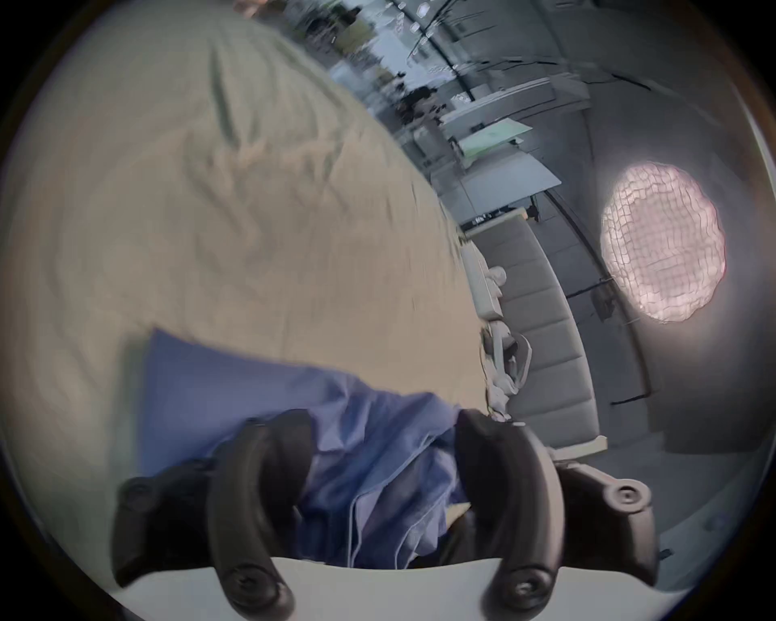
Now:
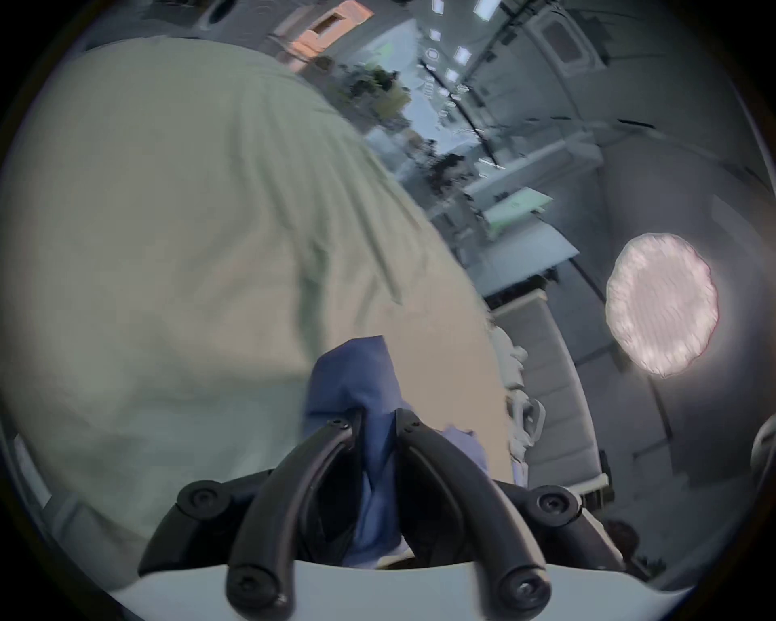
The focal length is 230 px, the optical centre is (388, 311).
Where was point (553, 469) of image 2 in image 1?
[542, 424]
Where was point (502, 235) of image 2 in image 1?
[477, 162]
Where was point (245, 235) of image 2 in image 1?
out of view
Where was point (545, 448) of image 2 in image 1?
[531, 396]
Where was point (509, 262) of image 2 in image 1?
[485, 191]
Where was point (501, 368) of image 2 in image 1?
[475, 295]
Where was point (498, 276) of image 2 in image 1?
[474, 204]
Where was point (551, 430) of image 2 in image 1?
[540, 375]
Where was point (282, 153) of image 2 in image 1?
out of view
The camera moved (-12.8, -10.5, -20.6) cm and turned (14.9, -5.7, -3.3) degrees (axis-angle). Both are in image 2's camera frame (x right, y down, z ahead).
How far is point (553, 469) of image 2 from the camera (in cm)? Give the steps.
Same point in image 1: (542, 424)
Lens distortion: too large to triangulate
Depth: about 64.7 cm
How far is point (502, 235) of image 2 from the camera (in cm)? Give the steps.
Same point in image 1: (477, 162)
Lens distortion: too large to triangulate
Depth: about 376.4 cm
